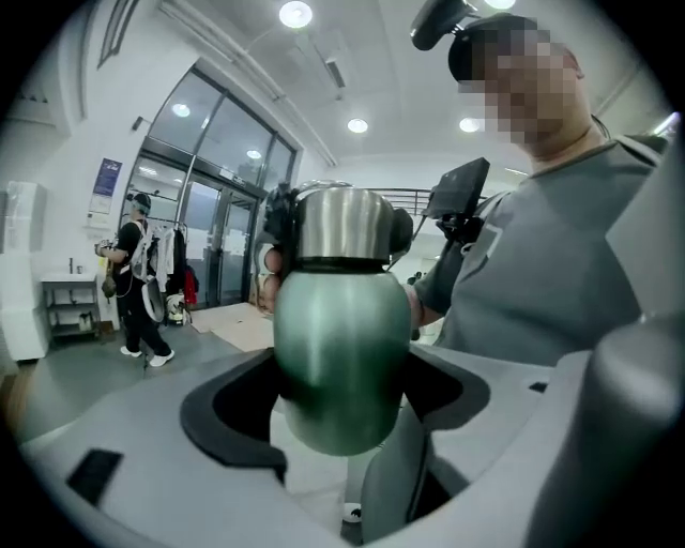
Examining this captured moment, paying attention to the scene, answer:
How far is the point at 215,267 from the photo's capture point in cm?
275.6

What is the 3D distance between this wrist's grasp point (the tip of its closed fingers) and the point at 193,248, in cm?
344.6

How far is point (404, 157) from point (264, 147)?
409.0 centimetres

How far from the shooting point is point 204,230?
8.023 feet

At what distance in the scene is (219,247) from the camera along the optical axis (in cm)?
279.6

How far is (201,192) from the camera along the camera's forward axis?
2.22 metres

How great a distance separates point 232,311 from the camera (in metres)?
2.82

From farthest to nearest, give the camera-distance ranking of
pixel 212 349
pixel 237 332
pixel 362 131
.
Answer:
pixel 362 131
pixel 237 332
pixel 212 349

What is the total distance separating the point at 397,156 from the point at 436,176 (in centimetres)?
139.1

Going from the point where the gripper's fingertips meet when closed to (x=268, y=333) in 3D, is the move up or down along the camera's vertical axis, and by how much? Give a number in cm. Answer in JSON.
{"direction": "down", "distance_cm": 93.3}

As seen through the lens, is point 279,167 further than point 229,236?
Yes

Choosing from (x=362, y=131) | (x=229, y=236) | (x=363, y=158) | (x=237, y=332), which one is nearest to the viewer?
(x=237, y=332)

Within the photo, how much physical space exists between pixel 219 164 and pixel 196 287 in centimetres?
236.0

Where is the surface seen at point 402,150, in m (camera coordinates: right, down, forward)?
(1.938, -3.769, 4.176)

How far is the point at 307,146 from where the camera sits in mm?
4293

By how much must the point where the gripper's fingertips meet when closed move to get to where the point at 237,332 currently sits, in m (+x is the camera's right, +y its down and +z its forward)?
(-1.580, 0.880, 2.014)

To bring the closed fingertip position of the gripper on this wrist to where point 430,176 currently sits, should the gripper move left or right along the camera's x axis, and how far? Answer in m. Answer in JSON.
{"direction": "right", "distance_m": 2.661}

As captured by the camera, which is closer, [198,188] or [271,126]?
[198,188]

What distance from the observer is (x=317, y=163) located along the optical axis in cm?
492.2

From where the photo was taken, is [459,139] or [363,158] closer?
[459,139]

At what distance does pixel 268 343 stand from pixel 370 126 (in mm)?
5632

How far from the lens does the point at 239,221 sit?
311.3 centimetres

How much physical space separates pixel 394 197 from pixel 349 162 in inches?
86.44

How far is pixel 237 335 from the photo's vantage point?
203.3cm

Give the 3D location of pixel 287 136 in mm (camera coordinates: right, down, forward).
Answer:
(-1475, -3727, 3589)

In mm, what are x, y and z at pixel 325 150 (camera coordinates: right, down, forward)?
(-487, -3957, 4570)

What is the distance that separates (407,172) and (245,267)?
17.173ft
